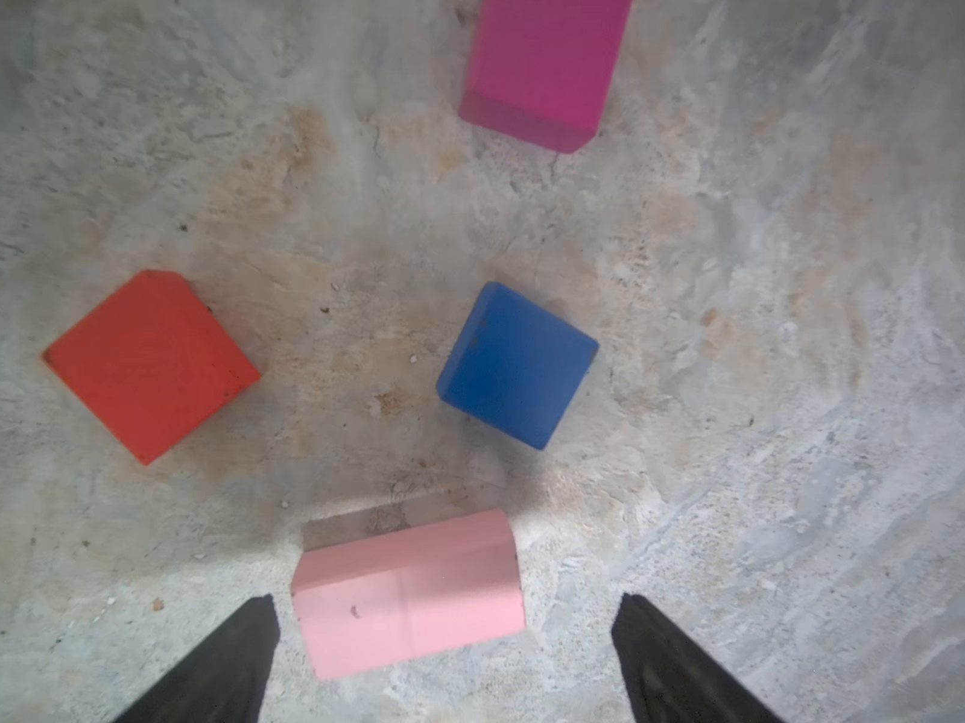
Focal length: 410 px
<question>Which way, left or right in the camera's view, would the magenta cube at (545, 51) move if kicked on the side turned toward the red cube at (151, 363)?
(A) right (B) left</question>
<answer>A</answer>
<question>To reach the magenta cube at (545, 51) starting at the red cube at (151, 363), which would be the wrong way to move in the image, left or right?
(A) right (B) left</question>
<answer>B</answer>
<question>If y grows downward from the top of the photo, does the magenta cube at (545, 51) have a smaller y than the red cube at (151, 363)?
(A) no (B) yes</question>
<answer>B</answer>
